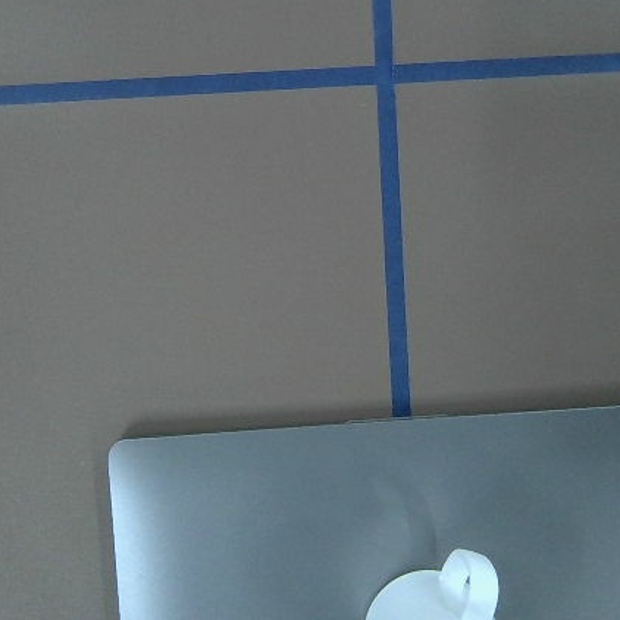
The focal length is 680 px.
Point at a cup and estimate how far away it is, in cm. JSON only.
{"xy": [437, 600], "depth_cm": 35.2}
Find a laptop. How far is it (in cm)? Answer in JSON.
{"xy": [284, 504], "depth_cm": 36.2}
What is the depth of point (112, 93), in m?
0.361
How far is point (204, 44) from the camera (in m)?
0.360
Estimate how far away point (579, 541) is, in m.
0.362
